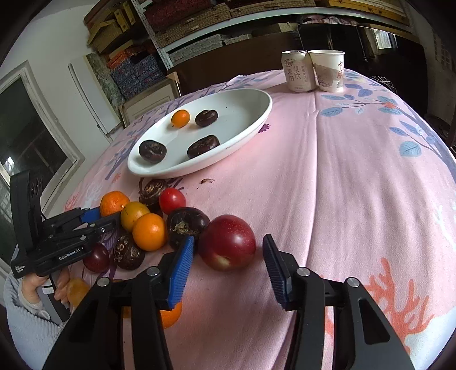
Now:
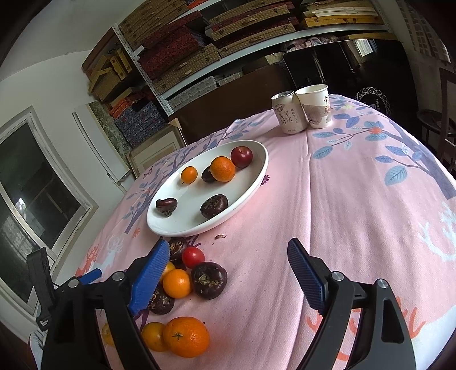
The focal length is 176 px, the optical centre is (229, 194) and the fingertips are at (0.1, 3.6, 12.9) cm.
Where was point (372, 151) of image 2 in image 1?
[385, 121]
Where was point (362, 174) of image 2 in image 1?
[374, 139]
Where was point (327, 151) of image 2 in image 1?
[337, 111]
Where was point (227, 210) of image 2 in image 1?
[216, 148]
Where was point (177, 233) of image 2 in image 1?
[157, 172]
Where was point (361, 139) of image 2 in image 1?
[374, 109]
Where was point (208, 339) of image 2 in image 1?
[181, 308]
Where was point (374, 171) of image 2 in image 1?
[388, 139]
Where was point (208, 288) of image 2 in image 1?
[186, 239]
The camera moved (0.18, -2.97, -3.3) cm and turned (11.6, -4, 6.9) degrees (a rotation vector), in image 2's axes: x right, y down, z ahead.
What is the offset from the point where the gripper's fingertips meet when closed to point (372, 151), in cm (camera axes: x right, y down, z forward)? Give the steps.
Match in image 1: (385, 121)
Lens distortion: too large to triangulate
Estimated depth: about 18.7 cm
Right of the camera: about 20.8 cm
Down from the camera: about -6.2 cm
From the fingertips = (right, down, depth) - fingertips = (20.8, -6.2, 18.7) - (0.1, 3.6, 12.9) = (20.7, -9.8, 5.8) cm
If I closed now, would that point be between the fingertips? no
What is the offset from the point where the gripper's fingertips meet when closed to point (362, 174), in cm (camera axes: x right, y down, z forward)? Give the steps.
Match in image 1: (374, 139)
Lens distortion: too large to triangulate
Estimated depth: about 17.6 cm
Right of the camera: about 17.0 cm
Down from the camera: about -2.5 cm
From the fingertips = (right, down, depth) - fingertips = (17.0, -2.5, 17.6) - (0.1, 3.6, 12.9) = (16.9, -6.1, 4.7) cm
If I closed now, would that point be between the fingertips? no
